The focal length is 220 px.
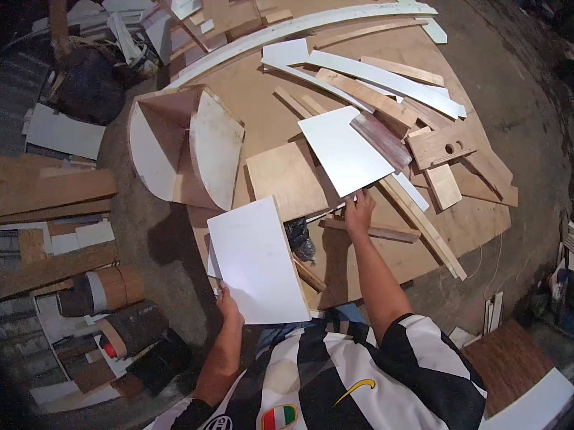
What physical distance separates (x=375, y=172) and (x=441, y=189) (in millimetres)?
243

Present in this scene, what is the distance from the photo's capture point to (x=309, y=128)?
63.4 cm

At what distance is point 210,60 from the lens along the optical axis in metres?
0.731

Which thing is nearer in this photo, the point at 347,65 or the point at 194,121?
the point at 194,121

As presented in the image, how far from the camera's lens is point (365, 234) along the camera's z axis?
21.55 inches

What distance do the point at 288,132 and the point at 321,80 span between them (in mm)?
228

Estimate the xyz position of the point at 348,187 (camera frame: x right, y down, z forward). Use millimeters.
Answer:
(175, -78, 607)

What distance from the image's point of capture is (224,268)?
2.158 feet

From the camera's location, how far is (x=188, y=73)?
75.4cm

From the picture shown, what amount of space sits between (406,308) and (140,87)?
305.4cm

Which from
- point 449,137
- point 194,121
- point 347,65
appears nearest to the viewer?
point 194,121

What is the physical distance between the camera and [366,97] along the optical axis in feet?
2.079

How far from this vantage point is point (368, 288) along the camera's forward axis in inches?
18.40

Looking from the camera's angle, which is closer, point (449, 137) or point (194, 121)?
point (194, 121)

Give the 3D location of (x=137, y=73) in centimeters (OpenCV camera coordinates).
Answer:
(-171.6, -155.1, 165.2)

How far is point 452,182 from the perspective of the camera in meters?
0.578

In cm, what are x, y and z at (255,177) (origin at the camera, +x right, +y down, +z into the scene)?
(-10.3, -12.1, 71.0)

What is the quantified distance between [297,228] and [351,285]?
261 millimetres

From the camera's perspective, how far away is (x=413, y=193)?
0.627 meters

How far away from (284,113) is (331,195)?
33.4 centimetres

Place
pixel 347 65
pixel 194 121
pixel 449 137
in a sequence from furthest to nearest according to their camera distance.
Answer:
pixel 347 65 → pixel 449 137 → pixel 194 121

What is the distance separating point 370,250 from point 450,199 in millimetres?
360
